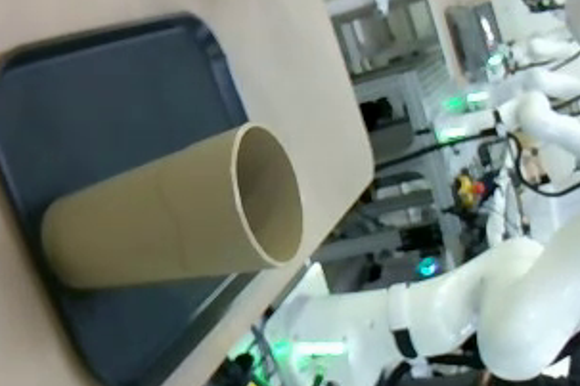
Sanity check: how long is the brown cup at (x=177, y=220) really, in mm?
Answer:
Best guess, 168 mm.
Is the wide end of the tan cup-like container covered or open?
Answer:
Its wide end is open, with no lid on it.
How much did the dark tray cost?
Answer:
The photo doesn't show its price, so I can't tell.
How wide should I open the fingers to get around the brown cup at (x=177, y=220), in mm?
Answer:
About 70 mm.
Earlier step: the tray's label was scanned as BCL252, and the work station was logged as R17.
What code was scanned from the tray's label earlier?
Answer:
The tray's label was scanned as BCL252.
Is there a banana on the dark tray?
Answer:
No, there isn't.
